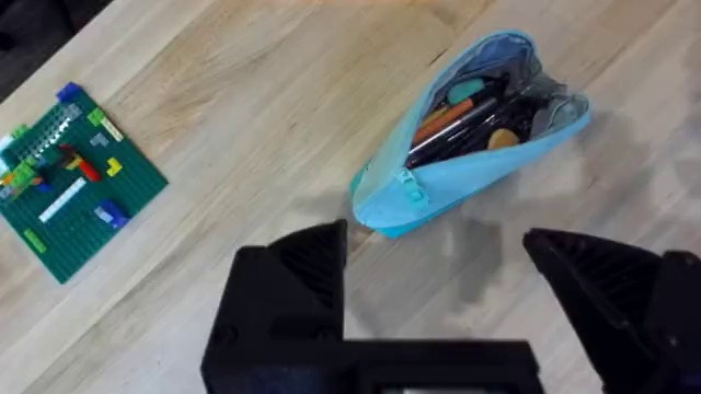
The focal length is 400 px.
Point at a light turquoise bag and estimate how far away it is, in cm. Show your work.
Pixel: (400, 196)
Edge pixels: (352, 199), (544, 75)
Size in the image = √((544 - 352)² + (199 - 75)²) = 229 px
Actual size ≈ 22.0 cm
Depth = focal length × actual size / size in the image = 400 × 22.0 / 229 = 38.4 cm
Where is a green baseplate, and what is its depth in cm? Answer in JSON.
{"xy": [73, 233], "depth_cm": 44.2}
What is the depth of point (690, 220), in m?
0.409
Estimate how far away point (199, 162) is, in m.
0.445
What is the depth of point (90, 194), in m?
0.444
